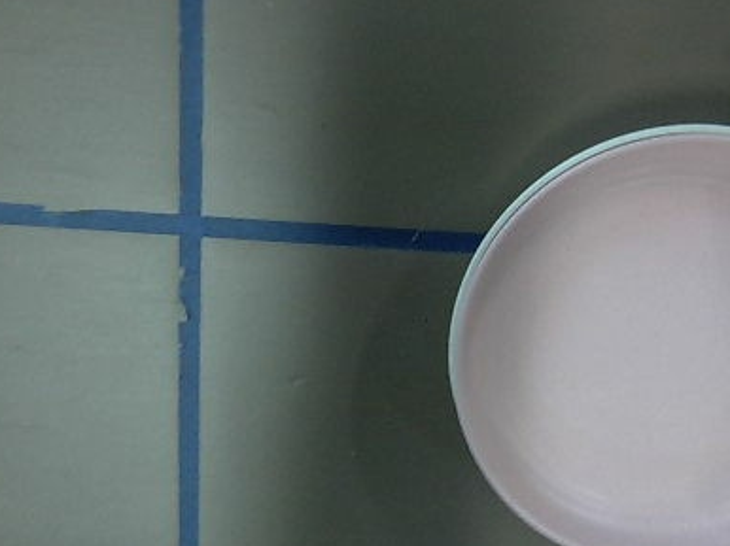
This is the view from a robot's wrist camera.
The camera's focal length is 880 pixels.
(1) depth of point x=664, y=524
Give it in centimetres. A rough figure will do. Format: JSON
Solution: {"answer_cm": 42}
(2) Checking: how far is point x=305, y=112 from my camera right now? Give it in centimetres. A rough figure will do. Format: JSON
Solution: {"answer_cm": 38}
(3) Given 90 centimeters, is point x=670, y=273 nearer the camera than that? Format: JSON
Solution: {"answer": true}
